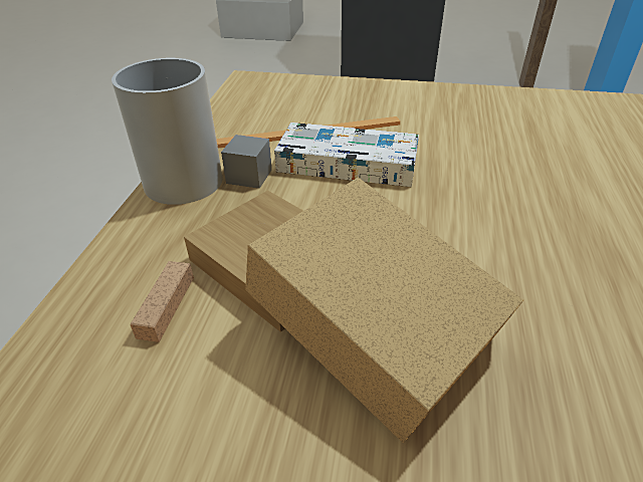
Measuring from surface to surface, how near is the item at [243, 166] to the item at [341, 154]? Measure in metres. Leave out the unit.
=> 0.005
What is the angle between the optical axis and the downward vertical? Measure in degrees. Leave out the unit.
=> 50
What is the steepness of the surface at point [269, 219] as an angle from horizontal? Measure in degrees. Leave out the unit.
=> 0
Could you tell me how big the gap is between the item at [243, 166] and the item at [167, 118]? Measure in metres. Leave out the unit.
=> 0.005
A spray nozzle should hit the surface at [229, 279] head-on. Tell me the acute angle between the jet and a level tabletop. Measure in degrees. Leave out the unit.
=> 1
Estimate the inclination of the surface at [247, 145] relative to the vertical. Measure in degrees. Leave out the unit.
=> 90
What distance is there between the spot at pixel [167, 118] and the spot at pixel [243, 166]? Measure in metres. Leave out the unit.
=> 0.084
